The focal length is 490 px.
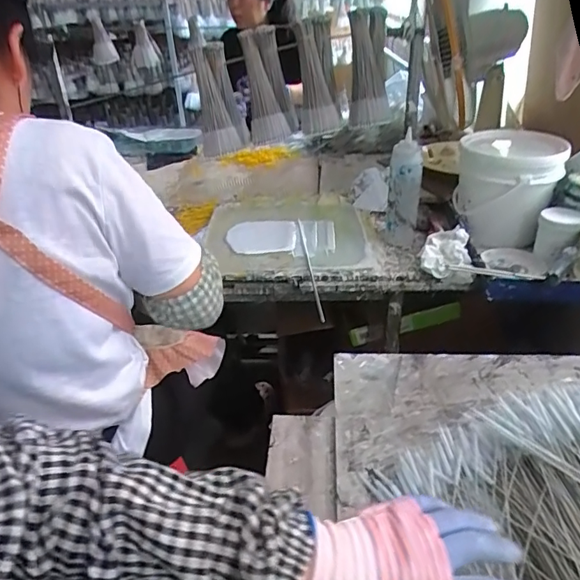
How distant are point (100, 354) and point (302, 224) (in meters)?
0.564

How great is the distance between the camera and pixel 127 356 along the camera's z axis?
62.9cm

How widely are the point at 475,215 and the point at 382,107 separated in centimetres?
28.0

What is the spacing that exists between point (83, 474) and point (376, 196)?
906 mm

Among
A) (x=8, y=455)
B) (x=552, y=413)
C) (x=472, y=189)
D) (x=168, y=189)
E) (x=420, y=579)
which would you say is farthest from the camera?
(x=168, y=189)

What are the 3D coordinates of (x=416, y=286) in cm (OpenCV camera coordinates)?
(22.6, -0.7, 87.8)

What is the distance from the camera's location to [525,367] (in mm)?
653

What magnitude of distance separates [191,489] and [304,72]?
2.971ft

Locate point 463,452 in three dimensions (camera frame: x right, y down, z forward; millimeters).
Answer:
(175, 163, 498)

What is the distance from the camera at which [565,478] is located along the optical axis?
43.1 cm

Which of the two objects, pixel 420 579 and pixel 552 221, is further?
pixel 552 221

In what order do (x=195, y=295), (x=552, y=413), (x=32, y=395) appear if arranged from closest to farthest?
(x=552, y=413)
(x=32, y=395)
(x=195, y=295)

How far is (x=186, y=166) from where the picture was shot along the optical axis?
138.4cm

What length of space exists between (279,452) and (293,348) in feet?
2.742

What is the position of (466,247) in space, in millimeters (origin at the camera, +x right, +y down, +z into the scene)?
(319, -77, 889)

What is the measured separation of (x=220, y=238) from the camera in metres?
1.022

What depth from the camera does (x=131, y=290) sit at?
0.623 metres

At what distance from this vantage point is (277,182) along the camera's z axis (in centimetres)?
129.4

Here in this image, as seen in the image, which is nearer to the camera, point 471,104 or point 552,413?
point 552,413

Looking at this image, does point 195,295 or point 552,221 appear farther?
point 552,221

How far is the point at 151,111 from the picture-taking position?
2518 millimetres

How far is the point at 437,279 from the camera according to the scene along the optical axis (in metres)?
0.862

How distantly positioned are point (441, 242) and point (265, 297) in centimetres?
34.0
